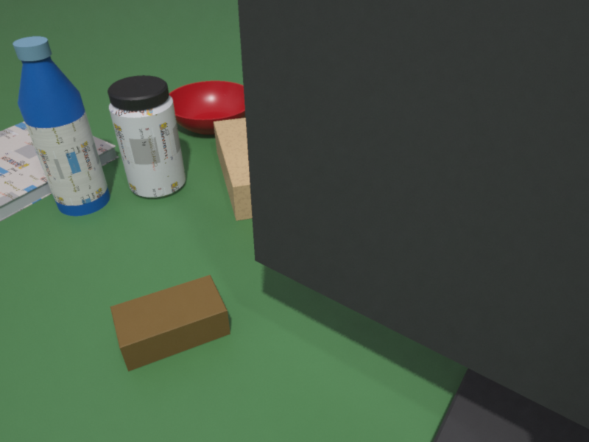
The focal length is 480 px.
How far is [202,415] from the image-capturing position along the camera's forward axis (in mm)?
358

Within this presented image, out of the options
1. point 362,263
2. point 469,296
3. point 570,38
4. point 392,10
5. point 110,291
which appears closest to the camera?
point 570,38

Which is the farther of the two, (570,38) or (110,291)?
(110,291)

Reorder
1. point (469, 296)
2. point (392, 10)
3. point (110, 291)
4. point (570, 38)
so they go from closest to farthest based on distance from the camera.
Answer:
point (570, 38) → point (392, 10) → point (469, 296) → point (110, 291)

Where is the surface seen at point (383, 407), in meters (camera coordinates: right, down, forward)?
(0.068, 0.142, 0.363)

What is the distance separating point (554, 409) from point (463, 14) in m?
0.21

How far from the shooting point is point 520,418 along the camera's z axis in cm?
34.7

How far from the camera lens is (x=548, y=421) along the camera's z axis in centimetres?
34.5

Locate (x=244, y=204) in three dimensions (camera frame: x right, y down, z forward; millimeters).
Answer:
(-55, -18, 526)

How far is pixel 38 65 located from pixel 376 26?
1.233ft

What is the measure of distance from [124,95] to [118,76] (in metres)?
0.41

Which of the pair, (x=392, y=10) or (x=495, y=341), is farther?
(x=495, y=341)

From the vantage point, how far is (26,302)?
444 millimetres

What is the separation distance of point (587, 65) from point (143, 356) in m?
0.35

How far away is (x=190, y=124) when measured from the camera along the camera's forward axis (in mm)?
651

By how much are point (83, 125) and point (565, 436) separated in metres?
0.51

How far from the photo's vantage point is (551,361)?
0.25 m

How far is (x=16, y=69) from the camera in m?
0.88

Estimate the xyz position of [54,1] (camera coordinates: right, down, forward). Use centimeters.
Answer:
(-62.3, -57.0, 123.8)

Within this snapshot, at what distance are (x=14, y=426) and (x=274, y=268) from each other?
224mm

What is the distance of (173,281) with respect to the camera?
0.47 meters

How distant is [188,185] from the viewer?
592mm

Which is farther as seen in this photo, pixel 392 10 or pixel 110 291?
pixel 110 291
